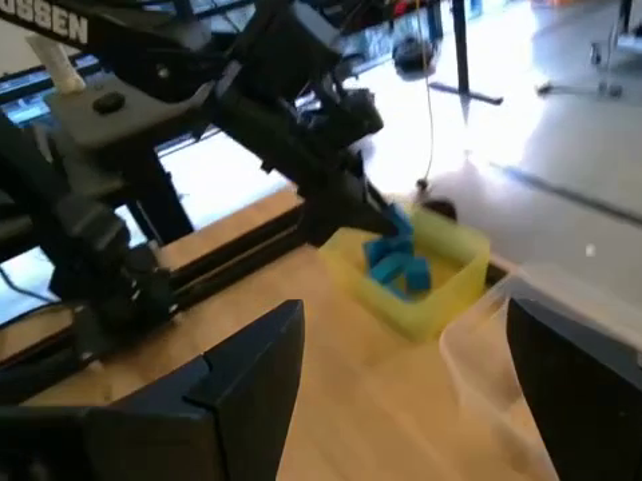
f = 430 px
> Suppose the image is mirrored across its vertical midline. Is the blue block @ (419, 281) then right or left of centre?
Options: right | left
left
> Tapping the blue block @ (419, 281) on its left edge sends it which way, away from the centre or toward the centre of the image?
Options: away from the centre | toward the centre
away from the centre
